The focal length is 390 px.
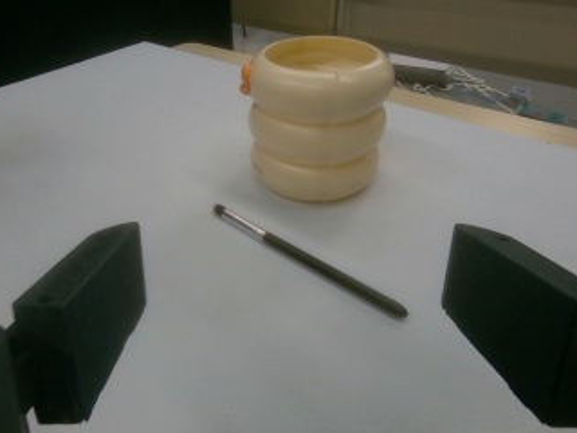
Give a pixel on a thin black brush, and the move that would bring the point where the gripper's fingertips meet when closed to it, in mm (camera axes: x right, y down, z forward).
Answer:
(309,262), offset (13, 23, 140)

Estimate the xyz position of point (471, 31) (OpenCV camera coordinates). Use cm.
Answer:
(66.9, -68.1, 149.0)

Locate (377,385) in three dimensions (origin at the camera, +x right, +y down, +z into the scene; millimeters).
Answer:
(44, 83, 197)

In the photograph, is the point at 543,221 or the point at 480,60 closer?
the point at 543,221

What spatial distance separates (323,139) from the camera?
26.5 centimetres

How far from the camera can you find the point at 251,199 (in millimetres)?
311

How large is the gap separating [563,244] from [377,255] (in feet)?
0.41

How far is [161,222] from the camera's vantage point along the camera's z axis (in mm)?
288

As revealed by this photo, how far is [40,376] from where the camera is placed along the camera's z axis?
0.210ft

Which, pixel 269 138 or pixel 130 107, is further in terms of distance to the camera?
pixel 130 107

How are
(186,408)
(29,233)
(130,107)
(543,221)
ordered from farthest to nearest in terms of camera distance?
(130,107)
(543,221)
(29,233)
(186,408)

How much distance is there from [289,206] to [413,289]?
110 mm

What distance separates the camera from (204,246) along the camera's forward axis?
0.27 m

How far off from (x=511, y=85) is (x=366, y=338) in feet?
7.33

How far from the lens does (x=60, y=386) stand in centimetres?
6.5

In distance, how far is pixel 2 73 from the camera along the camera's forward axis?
73.5cm

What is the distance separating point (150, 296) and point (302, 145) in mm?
139

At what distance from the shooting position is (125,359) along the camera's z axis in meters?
0.20
